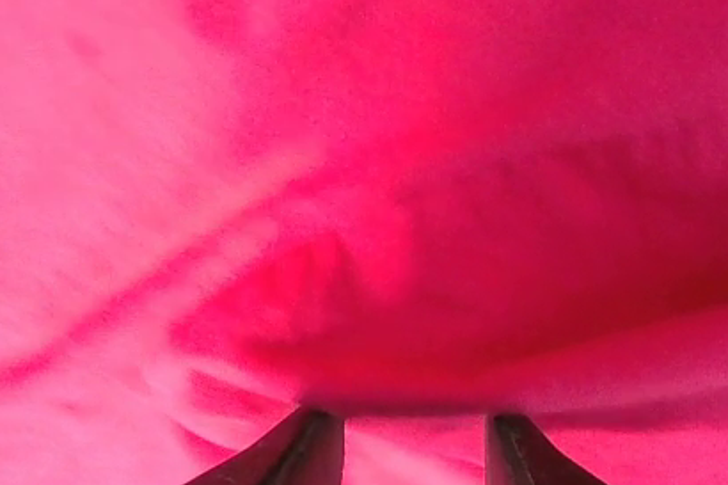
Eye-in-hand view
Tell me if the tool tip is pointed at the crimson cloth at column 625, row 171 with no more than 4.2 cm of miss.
Nope

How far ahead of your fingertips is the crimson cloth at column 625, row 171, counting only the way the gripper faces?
That'd be 1.2 cm.

